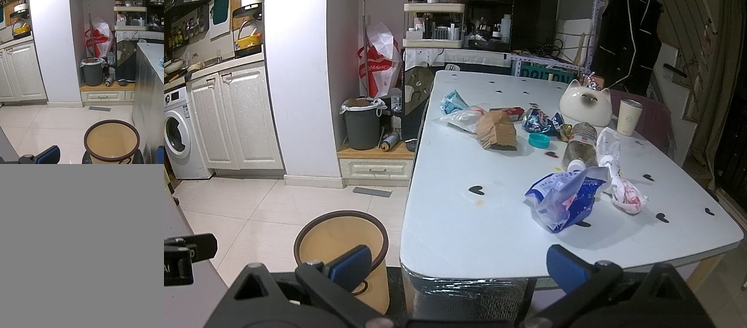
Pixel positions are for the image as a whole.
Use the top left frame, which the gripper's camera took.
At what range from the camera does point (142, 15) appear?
1327mm

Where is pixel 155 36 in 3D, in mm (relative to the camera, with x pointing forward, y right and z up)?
(1312, 711, 499)

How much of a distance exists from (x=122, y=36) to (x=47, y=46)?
2.553 ft

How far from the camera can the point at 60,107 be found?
1.794 meters

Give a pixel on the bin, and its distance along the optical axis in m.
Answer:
[111,152], 0.730 m

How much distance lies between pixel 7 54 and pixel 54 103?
2.890 feet

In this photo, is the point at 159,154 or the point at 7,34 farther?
the point at 7,34

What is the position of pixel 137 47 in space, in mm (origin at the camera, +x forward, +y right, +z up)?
(1170, 458, 315)

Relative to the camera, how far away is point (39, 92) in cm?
180.8

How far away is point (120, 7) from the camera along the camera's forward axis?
1280 mm

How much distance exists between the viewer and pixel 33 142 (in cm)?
130.5

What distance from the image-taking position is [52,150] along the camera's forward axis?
0.388ft

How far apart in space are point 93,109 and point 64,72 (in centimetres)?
52.9

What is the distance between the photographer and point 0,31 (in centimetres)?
202.8

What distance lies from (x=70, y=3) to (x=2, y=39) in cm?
138.9

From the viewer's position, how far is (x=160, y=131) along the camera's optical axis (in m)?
0.473

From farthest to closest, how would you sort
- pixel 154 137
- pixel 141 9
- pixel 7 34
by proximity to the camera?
1. pixel 7 34
2. pixel 141 9
3. pixel 154 137

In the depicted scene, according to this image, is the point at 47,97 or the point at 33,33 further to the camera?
the point at 47,97
